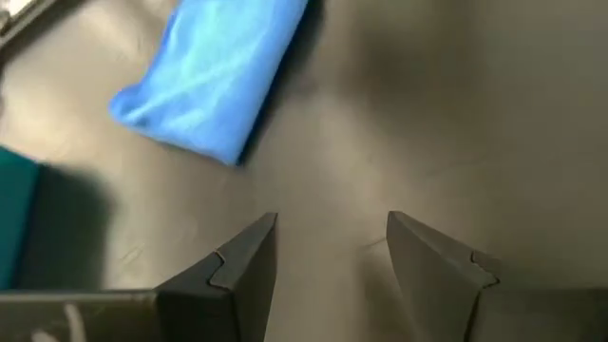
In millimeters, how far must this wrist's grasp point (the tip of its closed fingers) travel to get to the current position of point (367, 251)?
42

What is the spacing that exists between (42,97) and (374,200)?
44.8 centimetres

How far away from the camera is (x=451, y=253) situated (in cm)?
7.3

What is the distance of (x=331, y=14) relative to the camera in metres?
0.205

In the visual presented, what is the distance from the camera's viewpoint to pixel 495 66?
14.4cm

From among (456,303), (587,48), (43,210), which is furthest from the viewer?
(43,210)

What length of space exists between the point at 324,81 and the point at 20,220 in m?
0.323

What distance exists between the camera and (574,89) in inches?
4.97

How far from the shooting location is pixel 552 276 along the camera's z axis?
11.0 cm

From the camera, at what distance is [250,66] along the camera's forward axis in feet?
0.662

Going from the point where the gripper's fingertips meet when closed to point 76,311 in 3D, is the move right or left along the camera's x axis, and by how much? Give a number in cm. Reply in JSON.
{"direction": "left", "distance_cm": 3.7}

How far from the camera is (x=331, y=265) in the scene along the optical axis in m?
0.149

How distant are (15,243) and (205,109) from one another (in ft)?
0.797

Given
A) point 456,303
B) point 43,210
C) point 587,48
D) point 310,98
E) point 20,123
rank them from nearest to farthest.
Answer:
point 456,303 < point 587,48 < point 310,98 < point 43,210 < point 20,123

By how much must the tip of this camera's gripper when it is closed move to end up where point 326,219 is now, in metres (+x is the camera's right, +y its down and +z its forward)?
(0.000, 0.004, 0.048)

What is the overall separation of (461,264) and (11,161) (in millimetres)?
403

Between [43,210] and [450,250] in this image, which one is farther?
[43,210]

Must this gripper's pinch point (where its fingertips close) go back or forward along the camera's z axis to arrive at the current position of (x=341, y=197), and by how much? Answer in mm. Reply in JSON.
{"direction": "forward", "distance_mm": 49}

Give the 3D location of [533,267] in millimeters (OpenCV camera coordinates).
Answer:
(85, 35, 113)

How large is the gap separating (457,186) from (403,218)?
0.051 metres

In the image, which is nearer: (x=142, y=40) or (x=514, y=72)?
(x=514, y=72)

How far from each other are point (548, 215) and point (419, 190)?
48mm

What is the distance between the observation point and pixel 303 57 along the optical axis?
203 millimetres

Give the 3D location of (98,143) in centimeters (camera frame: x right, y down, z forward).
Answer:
(-19.5, -2.8, 28.6)

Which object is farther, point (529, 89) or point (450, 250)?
point (529, 89)

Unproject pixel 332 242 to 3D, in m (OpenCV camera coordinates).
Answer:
(0.013, 0.034, 0.152)

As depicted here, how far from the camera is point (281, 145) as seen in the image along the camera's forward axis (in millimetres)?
187
